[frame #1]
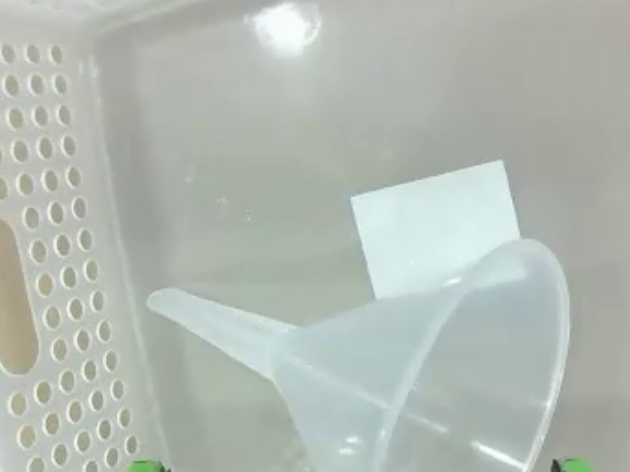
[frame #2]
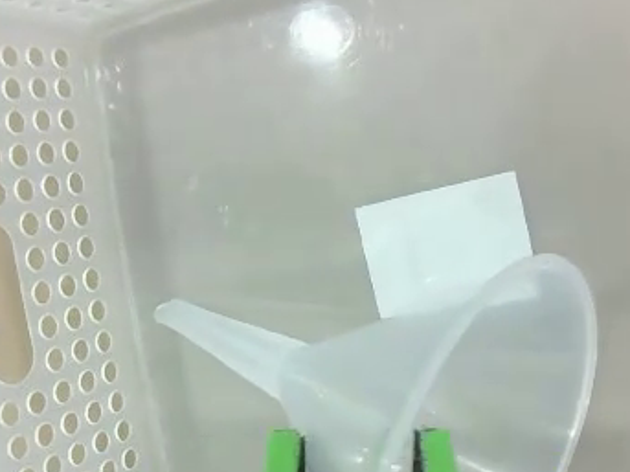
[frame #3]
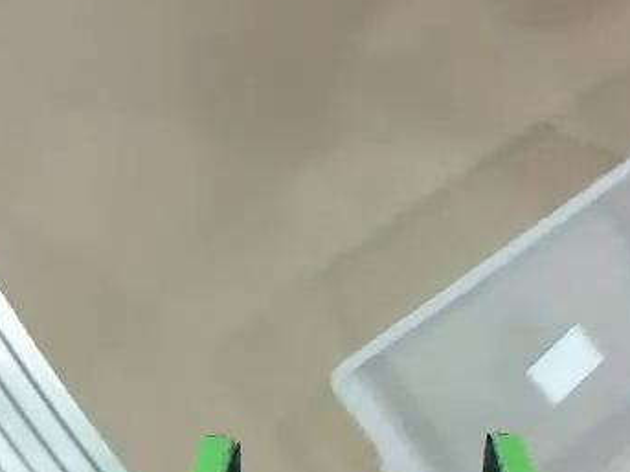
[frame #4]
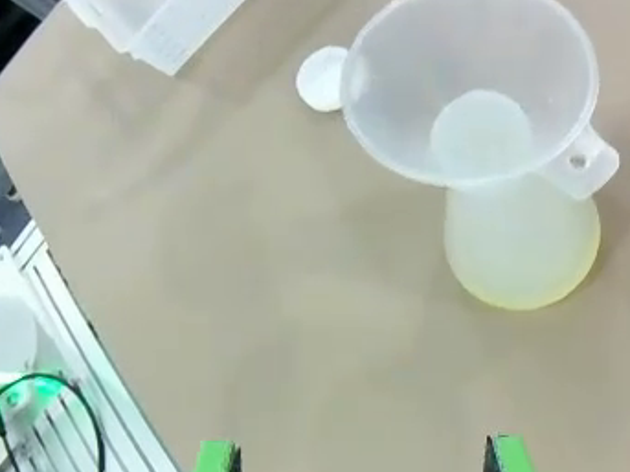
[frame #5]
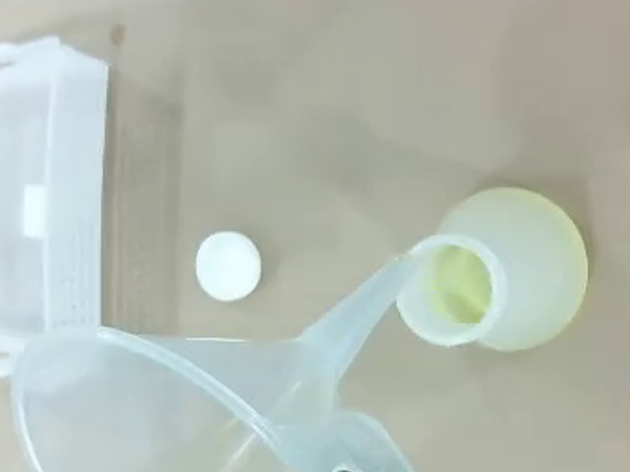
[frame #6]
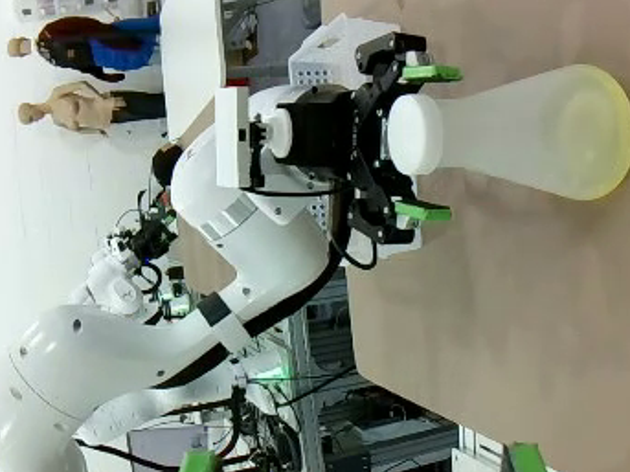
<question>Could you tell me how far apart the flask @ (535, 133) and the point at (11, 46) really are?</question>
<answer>~3932 mm</answer>
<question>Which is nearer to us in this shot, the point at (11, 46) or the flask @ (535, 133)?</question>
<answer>the flask @ (535, 133)</answer>
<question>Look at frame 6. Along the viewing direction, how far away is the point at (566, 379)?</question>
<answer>~542 mm</answer>
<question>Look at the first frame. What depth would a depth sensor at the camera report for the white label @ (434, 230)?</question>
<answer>~207 mm</answer>
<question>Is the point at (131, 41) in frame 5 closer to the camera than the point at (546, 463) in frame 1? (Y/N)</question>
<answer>N</answer>
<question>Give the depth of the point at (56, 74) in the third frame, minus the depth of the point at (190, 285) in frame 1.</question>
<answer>212 mm</answer>
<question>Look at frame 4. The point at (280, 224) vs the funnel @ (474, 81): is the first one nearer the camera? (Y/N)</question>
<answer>N</answer>
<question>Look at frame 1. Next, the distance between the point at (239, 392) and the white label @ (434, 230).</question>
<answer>~95 mm</answer>
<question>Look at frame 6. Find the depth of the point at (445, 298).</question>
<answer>~731 mm</answer>
